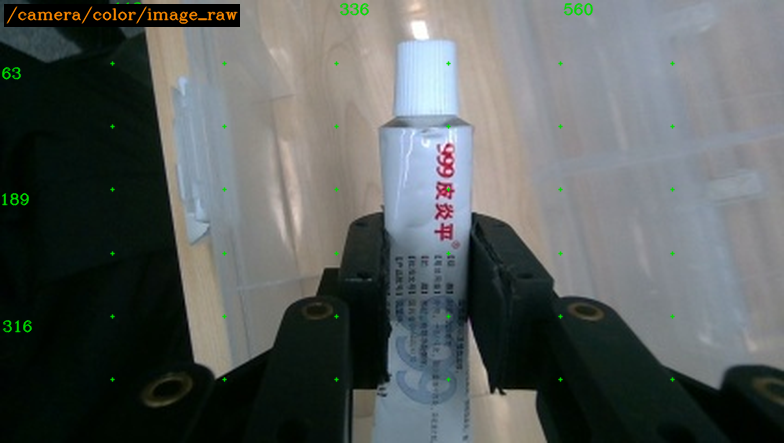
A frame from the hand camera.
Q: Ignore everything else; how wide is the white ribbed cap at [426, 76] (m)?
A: Approx. 0.014 meters.
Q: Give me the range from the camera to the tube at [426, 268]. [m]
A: Approx. 0.093 meters.
